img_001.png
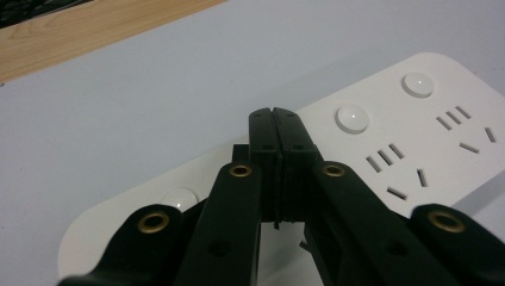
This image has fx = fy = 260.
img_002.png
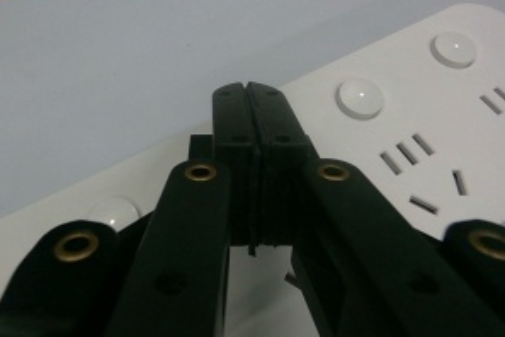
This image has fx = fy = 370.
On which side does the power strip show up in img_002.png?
right
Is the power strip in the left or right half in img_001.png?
right
